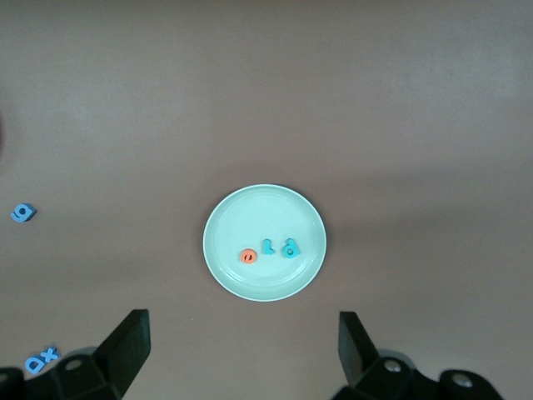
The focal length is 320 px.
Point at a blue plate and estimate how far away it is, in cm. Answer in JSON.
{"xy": [269, 221], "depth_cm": 53.2}
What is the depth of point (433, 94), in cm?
50.0
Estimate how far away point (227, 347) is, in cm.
58.5
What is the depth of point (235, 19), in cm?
47.2
